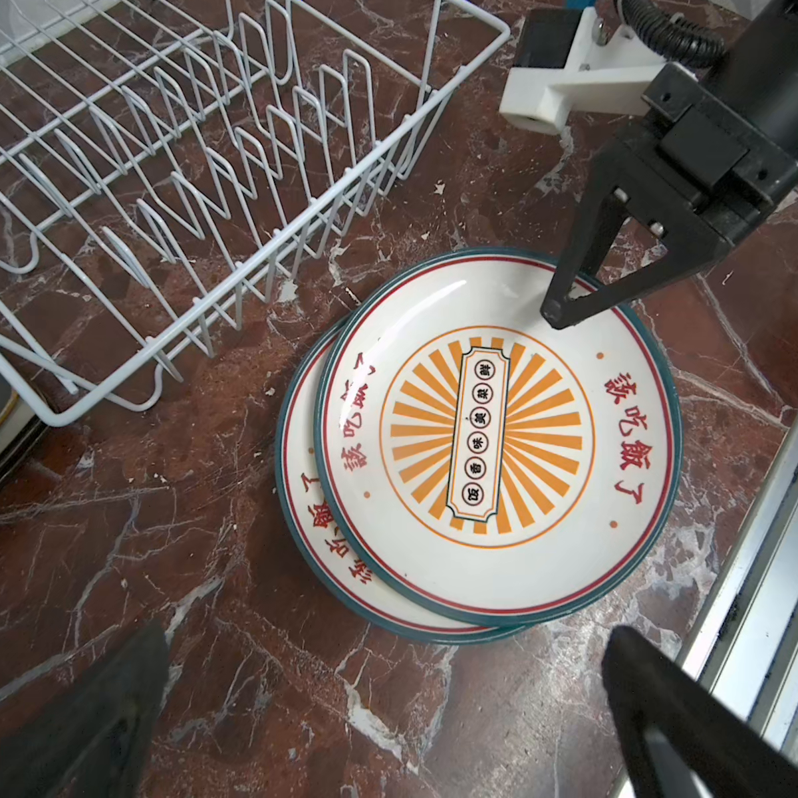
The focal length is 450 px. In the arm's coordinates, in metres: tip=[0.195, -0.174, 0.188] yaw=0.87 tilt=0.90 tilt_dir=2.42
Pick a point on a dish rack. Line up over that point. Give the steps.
Dish rack: pixel (149, 151)
Where the gripper would land: (374, 632)
Offset right in the image ~ -0.195 m
Offset up in the image ~ 0.351 m
Image right, in the arm's axes = (cos(yaw), sin(yaw)) = (cos(0.87), sin(0.87)) = (0.645, 0.764)
Image up, in the arm's axes = (-sin(yaw), cos(yaw)) = (-0.764, 0.645)
Move = offset right * image right + offset up * image up = -0.195 * (0.645, 0.764) + 0.351 * (-0.764, 0.645) = (-0.394, 0.077) m
Goal = tip + move = (0.195, -0.174) + (-0.394, 0.077) = (-0.199, -0.097) m
Length of the move = sqrt((-0.394)**2 + 0.077**2) = 0.401 m
Lined up to begin with (within 0.02 m)? 0.401 >= 0.02, so no
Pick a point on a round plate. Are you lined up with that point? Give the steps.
Round plate: pixel (499, 450)
Where the gripper would land: (374, 632)
Offset right in the image ~ 0.074 m
Offset up in the image ~ 0.092 m
Image right, in the arm's axes = (cos(yaw), sin(yaw)) = (cos(0.87), sin(0.87)) = (0.645, 0.764)
Image up, in the arm's axes = (-sin(yaw), cos(yaw)) = (-0.764, 0.645)
Move = offset right * image right + offset up * image up = 0.074 * (0.645, 0.764) + 0.092 * (-0.764, 0.645) = (-0.023, 0.116) m
Goal = tip + move = (0.195, -0.174) + (-0.023, 0.116) = (0.172, -0.058) m
Length of the move = sqrt((-0.023)**2 + 0.116**2) = 0.118 m
Lined up (within 0.02 m)? 0.118 >= 0.02, so no
